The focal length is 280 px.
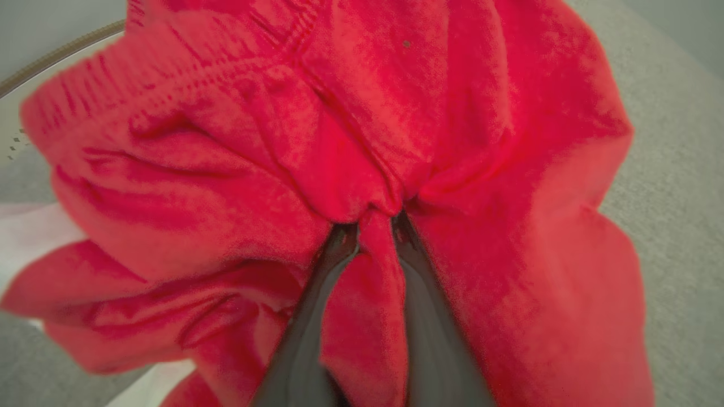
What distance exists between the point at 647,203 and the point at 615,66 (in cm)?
8.0

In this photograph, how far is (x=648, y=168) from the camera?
0.405ft

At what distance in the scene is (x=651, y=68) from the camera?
0.490 feet

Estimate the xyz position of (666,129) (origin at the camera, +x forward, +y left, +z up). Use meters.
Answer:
(0.134, -0.158, 0.033)

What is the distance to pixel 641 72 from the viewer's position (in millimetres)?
146

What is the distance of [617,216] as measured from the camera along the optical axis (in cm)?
11.3

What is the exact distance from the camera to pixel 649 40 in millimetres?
160

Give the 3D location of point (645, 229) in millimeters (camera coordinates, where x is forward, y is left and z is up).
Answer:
(113, -122, -15)

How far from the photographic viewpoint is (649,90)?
14.2 centimetres

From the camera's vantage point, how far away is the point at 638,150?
12.6 cm

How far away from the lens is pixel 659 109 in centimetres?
13.8

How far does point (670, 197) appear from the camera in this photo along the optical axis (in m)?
0.120

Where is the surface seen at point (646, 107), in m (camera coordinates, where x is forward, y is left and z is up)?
(0.137, -0.150, 0.046)
